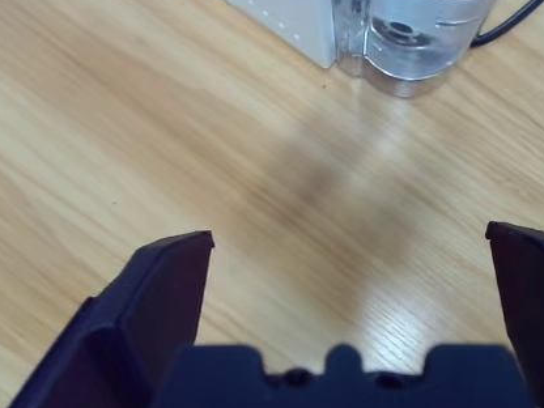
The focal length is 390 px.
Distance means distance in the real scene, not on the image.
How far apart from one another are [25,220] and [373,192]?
0.235 meters

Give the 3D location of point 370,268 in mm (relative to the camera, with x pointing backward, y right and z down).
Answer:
(-244, 63, 42)

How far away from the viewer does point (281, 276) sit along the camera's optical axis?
254 millimetres

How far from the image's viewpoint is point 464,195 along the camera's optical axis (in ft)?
0.782

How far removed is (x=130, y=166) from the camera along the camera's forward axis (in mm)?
285

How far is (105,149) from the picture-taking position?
0.953ft

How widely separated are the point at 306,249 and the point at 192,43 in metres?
0.158

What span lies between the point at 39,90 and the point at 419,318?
0.299 metres

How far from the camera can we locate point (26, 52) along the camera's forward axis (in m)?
0.312

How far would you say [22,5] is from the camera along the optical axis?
318mm

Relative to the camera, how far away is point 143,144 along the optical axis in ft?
0.937

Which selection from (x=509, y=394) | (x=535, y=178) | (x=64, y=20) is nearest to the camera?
(x=509, y=394)

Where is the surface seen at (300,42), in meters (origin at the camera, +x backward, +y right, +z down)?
(-0.257, 0.019, -0.100)

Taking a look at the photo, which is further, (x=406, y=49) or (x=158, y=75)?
(x=158, y=75)

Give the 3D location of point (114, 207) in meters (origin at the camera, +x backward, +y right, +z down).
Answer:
(-0.283, -0.103, 0.004)

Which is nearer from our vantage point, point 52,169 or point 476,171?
point 476,171

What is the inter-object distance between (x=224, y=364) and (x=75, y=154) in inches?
10.79

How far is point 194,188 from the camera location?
27.4 centimetres

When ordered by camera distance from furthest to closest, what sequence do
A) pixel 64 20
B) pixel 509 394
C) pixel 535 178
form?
pixel 64 20, pixel 535 178, pixel 509 394

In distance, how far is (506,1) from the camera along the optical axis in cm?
25.1

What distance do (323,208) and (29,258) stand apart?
0.201 m

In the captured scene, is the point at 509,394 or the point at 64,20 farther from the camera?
the point at 64,20

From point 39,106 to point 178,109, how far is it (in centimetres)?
9.6
